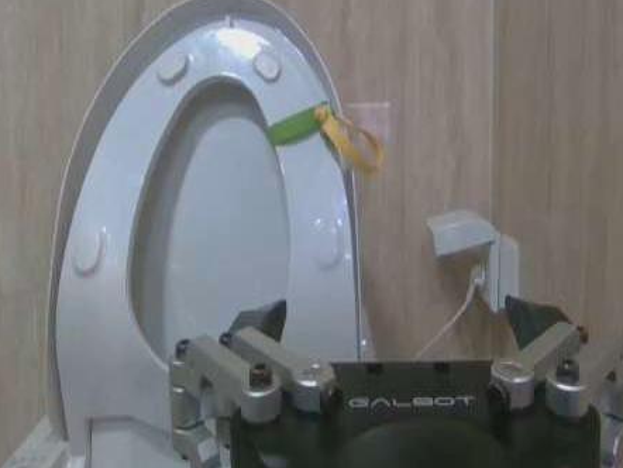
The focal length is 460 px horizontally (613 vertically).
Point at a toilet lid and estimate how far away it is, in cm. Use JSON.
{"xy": [193, 223], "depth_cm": 63.3}
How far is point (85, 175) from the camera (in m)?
0.581
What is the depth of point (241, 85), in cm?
61.9
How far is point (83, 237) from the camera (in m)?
0.560
